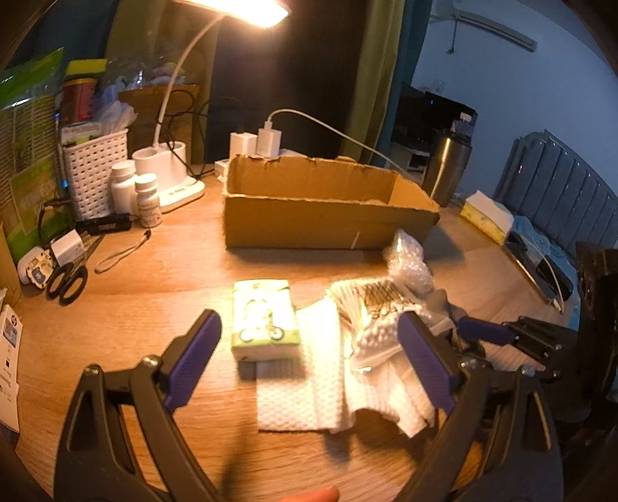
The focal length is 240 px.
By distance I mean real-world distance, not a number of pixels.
Measure the spot at (x=474, y=174) to the spot at (x=428, y=205), straight line.
I get 1921 millimeters.
What's the distance from my viewpoint to the white paper towel at pixel (x=305, y=382)?
Close to 146 millimeters.
Quick one: how much further out is the spot at (x=413, y=165) than the spot at (x=196, y=344)?
I'd say 1095 millimeters.
From this vantage point, how far off is the spot at (x=301, y=80)?
The depth is 707 millimeters.
Depth check: which is nearer the camera, the spot at (x=474, y=174) or the green tissue pack at pixel (x=265, y=319)?
the green tissue pack at pixel (x=265, y=319)
What distance separates the spot at (x=428, y=205) from the camera?
The depth is 290 millimeters.
What is the depth value of the spot at (x=122, y=321)?
It's roughly 147 millimeters from the lens.
